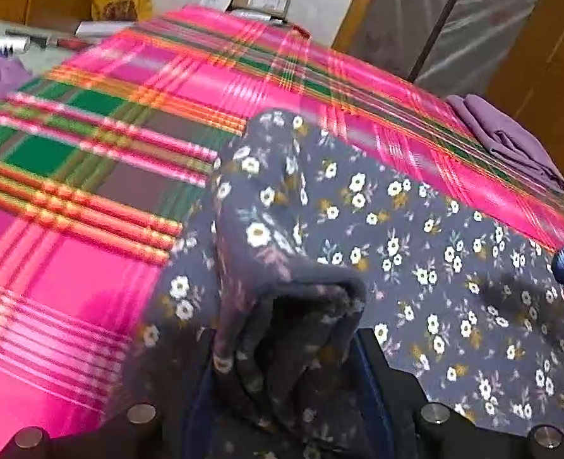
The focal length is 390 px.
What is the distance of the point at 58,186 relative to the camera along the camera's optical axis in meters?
0.18

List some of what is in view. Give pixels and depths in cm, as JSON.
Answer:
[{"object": "folded purple cloth", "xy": [507, 140], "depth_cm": 55.1}, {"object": "pink plaid bed cover", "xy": [8, 267], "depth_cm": 13.3}, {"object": "dark grey floral garment", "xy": [419, 248], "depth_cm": 17.3}]

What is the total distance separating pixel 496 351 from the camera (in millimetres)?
145

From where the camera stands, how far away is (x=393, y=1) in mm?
1483

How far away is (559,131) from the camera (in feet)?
3.46

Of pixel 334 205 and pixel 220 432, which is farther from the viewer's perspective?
pixel 334 205

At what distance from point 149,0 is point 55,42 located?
869mm

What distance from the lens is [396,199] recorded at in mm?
179

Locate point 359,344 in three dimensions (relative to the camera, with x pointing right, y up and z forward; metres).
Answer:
(0.021, -0.032, 0.101)

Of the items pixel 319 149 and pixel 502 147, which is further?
pixel 502 147

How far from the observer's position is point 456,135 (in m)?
0.53

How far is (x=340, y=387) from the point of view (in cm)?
10.6

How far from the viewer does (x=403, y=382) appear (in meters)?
0.09

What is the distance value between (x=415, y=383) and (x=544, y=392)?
10.1 centimetres

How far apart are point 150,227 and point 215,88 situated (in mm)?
192

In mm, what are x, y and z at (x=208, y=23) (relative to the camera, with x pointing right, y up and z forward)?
(-109, 304, 503)

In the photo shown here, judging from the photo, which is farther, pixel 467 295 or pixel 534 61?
pixel 534 61

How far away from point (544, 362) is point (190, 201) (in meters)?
0.20
